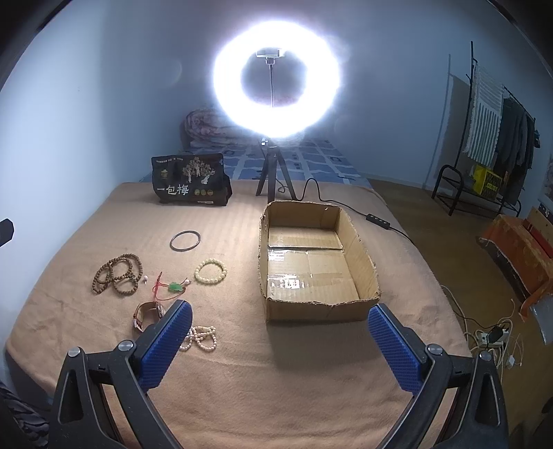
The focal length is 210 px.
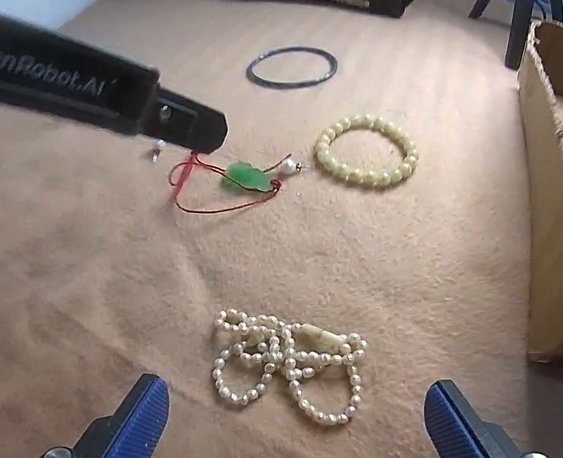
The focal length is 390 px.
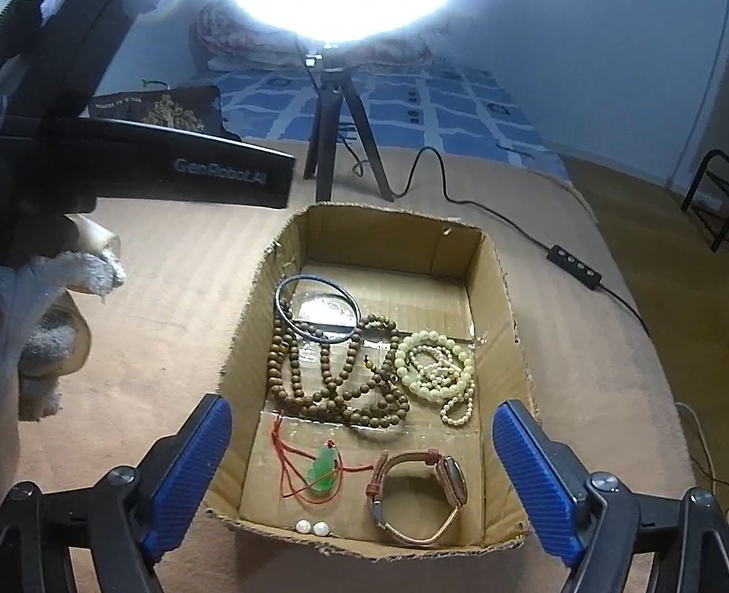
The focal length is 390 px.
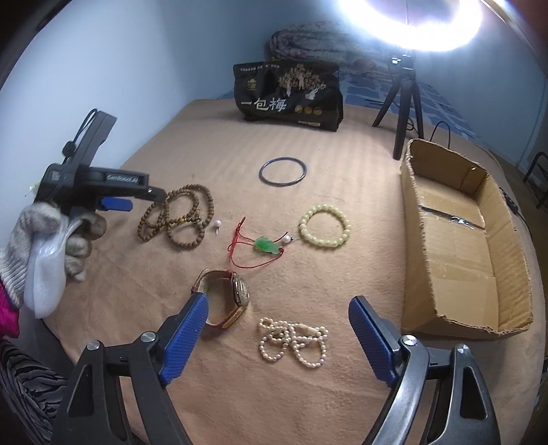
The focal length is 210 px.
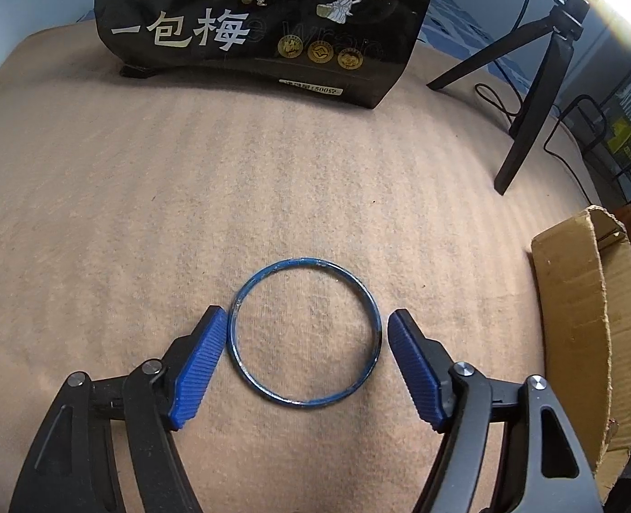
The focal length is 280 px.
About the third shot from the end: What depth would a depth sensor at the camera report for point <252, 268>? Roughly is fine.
0.36 m.
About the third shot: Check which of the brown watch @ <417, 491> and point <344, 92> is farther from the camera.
Point <344, 92>.
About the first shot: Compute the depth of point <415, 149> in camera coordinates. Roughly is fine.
1.61 m.
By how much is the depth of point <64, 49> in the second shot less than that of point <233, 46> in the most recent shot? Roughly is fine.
0.07 m.
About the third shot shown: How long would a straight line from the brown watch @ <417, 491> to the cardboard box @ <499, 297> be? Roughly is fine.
0.15 m.
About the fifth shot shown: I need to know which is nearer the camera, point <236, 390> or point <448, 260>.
Point <236, 390>.
